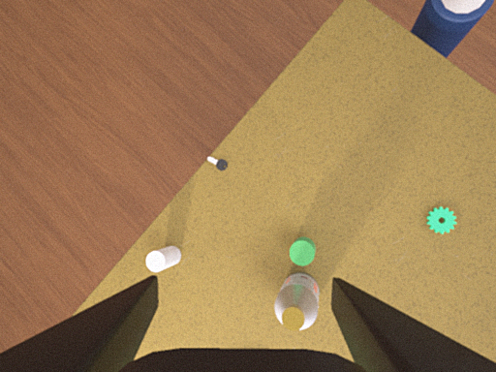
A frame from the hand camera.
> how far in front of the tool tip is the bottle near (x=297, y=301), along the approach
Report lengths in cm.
29.0
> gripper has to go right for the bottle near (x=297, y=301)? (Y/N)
Y.
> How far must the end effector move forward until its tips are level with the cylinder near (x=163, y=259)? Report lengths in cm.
40.3
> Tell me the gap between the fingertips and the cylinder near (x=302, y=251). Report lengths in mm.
395
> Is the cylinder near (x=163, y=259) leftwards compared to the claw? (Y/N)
Y.
